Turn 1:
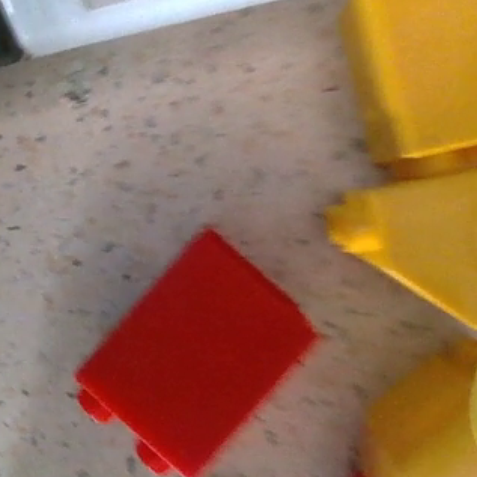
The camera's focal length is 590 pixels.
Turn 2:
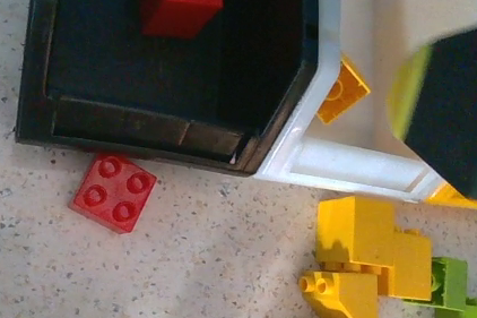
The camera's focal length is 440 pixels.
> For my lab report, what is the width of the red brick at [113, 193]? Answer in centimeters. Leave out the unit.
3.2
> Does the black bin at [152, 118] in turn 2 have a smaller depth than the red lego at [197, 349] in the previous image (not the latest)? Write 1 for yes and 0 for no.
0
